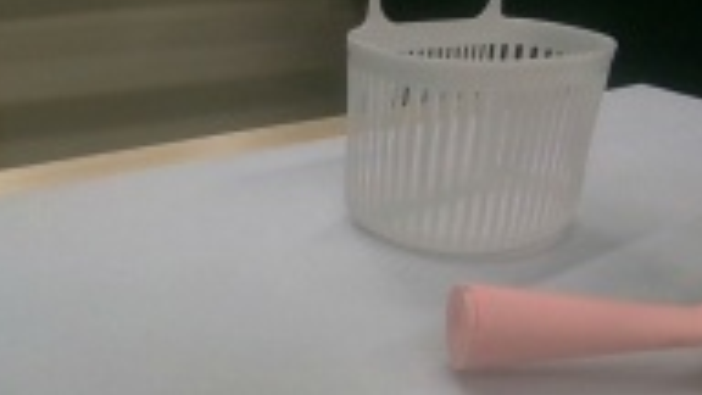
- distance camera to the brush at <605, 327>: 0.28 meters
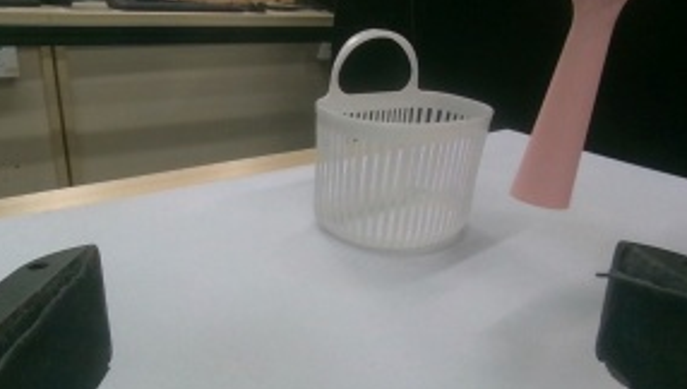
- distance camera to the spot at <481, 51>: 1.31 meters
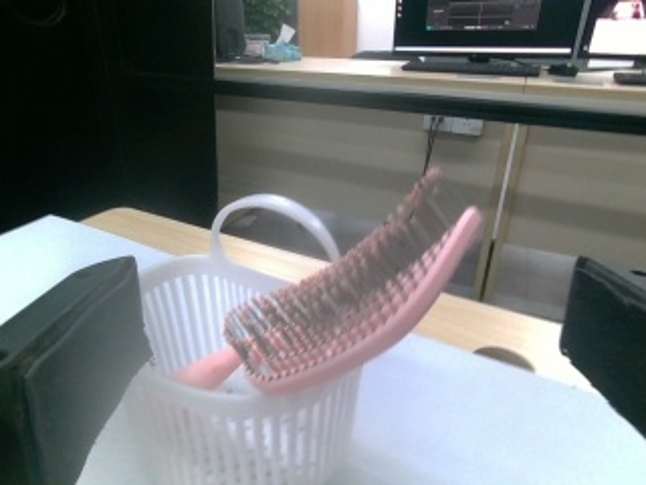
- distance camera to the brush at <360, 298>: 0.16 meters
